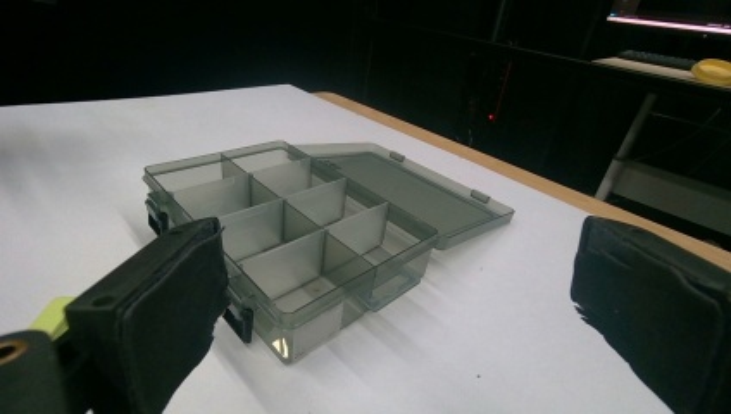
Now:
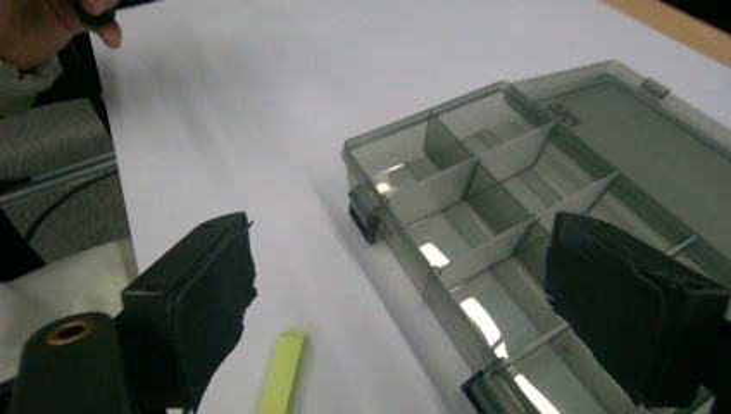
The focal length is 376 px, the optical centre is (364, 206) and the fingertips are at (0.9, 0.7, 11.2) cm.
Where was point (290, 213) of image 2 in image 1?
[96, 231]
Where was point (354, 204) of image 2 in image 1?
[150, 210]
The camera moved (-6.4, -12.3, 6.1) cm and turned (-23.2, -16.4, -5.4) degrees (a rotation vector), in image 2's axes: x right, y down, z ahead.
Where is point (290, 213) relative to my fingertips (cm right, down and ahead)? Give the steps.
In image 1: (96, 231)
Lens distortion: small
Without the rotation = (96, 231) rotated by (23.2, 16.4, 5.4) degrees = (229, 61)
Shift in y = 61 - 213 = -152 px
Pixels from centre = 61 - 206 = -145 px
Depth = (focal length * move down - pixels from centre * move ahead) / shift = (376 * (-12.3) - (-145) * 6.1) / (-152) = (-4624.8 - (-884.5)) / (-152) = -3740.3 / (-152) = 24.6 cm
Right of the camera = (x - centre x) * depth / focal length = (290 - 364) * 24.6 / 376 = -4.8 cm
Down from the camera = (y - centre y) * depth / focal length = (213 - 206) * 24.6 / 376 = 0.5 cm
Offset = (right, down, depth) - fingertips = (-4.8, 0.5, 24.6) - (0.9, 0.7, 11.2) = (-5.7, -0.2, 13.4) cm
Between the fingers? no
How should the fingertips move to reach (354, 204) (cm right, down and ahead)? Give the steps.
In image 1: (150, 210)
Lens distortion: small
Without the rotation = (150, 210) rotated by (23.2, 16.4, 5.4) degrees = (272, 42)
Shift in y = 42 - 204 = -162 px
Pixels from centre = 42 - 206 = -164 px
Depth = (focal length * move down - pixels from centre * move ahead) / shift = (376 * (-12.3) - (-164) * 6.1) / (-162) = (-4624.8 - (-1000.4)) / (-162) = -3624.4 / (-162) = 22.4 cm
Right of the camera = (x - centre x) * depth / focal length = (354 - 364) * 22.4 / 376 = -0.6 cm
Down from the camera = (y - centre y) * depth / focal length = (204 - 206) * 22.4 / 376 = -0.1 cm
Offset = (right, down, depth) - fingertips = (-0.6, -0.1, 22.4) - (0.9, 0.7, 11.2) = (-1.5, -0.8, 11.2) cm
Between the fingers? no
